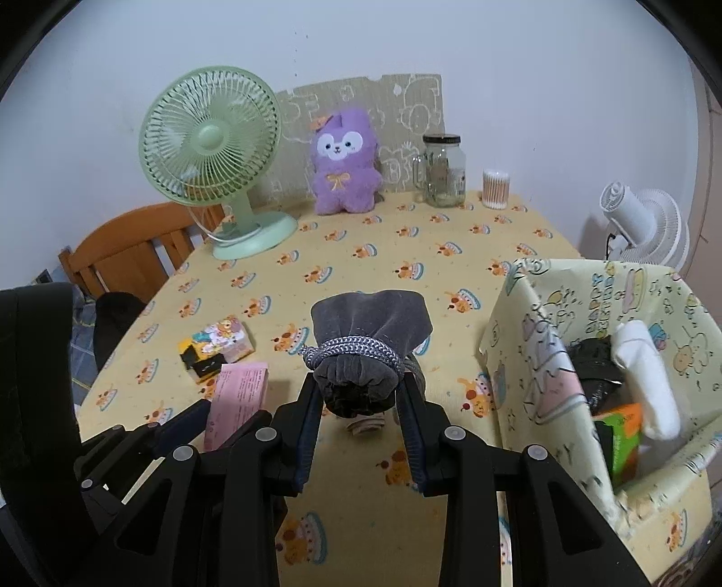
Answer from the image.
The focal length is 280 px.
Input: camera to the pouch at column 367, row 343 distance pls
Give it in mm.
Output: Approximately 103 mm.
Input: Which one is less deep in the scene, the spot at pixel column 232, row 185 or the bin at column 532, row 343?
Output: The bin at column 532, row 343 is closer to the camera.
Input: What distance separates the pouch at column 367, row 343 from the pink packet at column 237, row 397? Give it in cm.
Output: 11.3 cm
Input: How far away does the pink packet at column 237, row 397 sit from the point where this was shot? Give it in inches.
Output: It's roughly 6.5 in from the lens.
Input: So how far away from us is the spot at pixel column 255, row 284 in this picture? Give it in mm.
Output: The spot at pixel column 255, row 284 sits about 368 mm away.
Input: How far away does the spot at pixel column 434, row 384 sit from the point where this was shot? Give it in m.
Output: Somewhere near 0.212 m.
